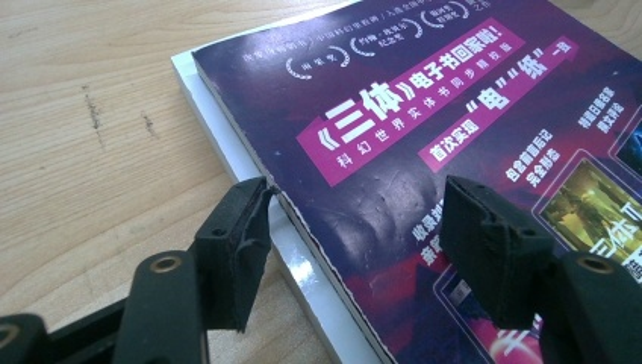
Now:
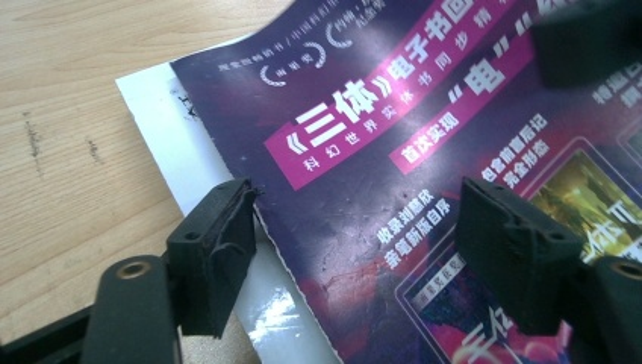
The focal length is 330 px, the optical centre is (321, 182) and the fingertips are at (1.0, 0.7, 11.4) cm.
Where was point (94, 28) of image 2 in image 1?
[142, 4]
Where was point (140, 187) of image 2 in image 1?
[194, 162]
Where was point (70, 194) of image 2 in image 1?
[131, 166]
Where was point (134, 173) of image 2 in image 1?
[187, 149]
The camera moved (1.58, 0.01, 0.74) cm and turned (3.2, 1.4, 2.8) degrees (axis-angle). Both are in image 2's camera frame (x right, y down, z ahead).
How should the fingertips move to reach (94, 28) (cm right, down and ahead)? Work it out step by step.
Same point in image 1: (142, 4)
Lens distortion: small
Without the rotation = (142, 4) rotated by (-3.2, -1.4, -2.8) degrees = (129, 34)
Disparity in x = 129 - 94 = 35 px
Pixels from centre = 129 - 321 = -192 px
Depth = (focal length × move right - pixels from centre × move ahead) / disparity = (330 × 1.58 - (-192) × 0.74) / 35 = (521.4 - (-142.08)) / 35 = 663.48 / 35 = 19.0 cm
Right of the camera ≈ -13.3 cm
Down from the camera ≈ -8.9 cm
From the fingertips = (right, down, depth) - fingertips = (-13.3, -8.9, 19.0) - (1.0, 0.7, 11.4) = (-14.3, -9.6, 7.6) cm
Is that point where the fingertips would close? no
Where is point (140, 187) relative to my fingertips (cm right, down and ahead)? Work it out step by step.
Same point in image 1: (194, 162)
Lens distortion: small
Without the rotation = (194, 162) rotated by (-3.2, -1.4, -2.8) degrees = (184, 187)
Disparity in x = 184 - 140 = 44 px
Pixels from centre = 184 - 321 = -137 px
Depth = (focal length × move right - pixels from centre × move ahead) / disparity = (330 × 1.58 - (-137) × 0.74) / 44 = (521.4 - (-101.38)) / 44 = 622.78 / 44 = 14.2 cm
Right of the camera = (x - centre x) × depth / focal length = (140 - 321) × 14.2 / 330 = -7.8 cm
Down from the camera = (y - centre y) × depth / focal length = (187 - 182) × 14.2 / 330 = 0.2 cm
From the fingertips = (right, down, depth) - fingertips = (-7.8, 0.2, 14.2) - (1.0, 0.7, 11.4) = (-8.8, -0.5, 2.8) cm
Is that point where the fingertips would close? no
